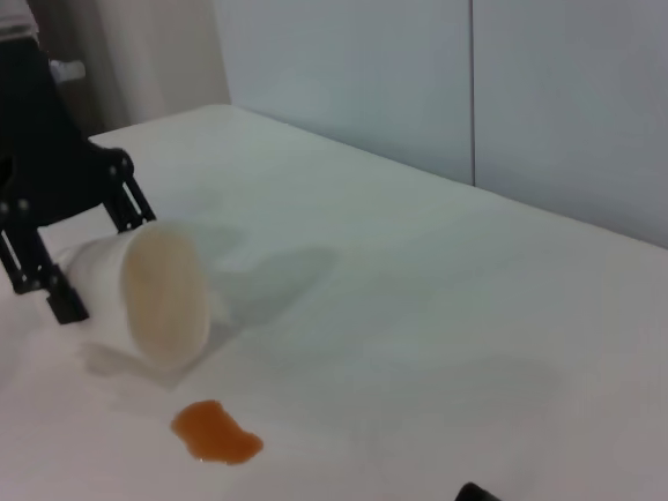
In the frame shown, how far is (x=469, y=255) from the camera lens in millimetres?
481

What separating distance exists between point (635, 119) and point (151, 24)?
1.03m

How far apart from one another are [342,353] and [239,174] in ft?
1.05

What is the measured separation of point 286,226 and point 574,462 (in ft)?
1.02

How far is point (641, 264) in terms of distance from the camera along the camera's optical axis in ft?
1.45

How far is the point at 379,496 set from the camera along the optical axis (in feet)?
0.99

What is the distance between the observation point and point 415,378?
0.37m

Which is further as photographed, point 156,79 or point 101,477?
point 156,79

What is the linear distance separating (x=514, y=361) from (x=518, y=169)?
0.702 ft

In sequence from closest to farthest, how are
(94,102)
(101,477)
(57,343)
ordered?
1. (101,477)
2. (57,343)
3. (94,102)

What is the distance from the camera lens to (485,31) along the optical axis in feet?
1.70

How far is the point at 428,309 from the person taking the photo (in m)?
0.43

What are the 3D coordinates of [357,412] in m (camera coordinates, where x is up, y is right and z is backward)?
(-0.082, 0.012, -0.352)

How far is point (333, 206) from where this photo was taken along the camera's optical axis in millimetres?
582

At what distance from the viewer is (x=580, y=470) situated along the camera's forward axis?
0.30 meters

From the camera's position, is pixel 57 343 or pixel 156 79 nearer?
pixel 57 343

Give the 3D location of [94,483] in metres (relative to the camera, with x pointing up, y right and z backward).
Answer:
(-0.108, -0.111, -0.331)

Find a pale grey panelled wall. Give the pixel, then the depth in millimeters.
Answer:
(472,81), 548 millimeters
